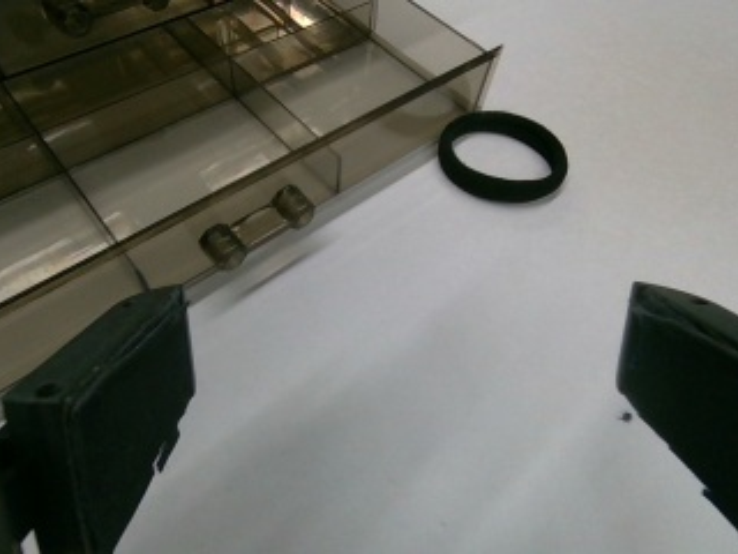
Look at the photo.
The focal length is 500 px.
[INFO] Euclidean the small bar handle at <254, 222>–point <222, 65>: 9 cm
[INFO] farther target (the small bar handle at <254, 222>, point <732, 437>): the small bar handle at <254, 222>
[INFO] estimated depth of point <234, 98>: 20 cm
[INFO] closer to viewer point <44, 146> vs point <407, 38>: point <44, 146>
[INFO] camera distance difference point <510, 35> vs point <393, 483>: 12 cm
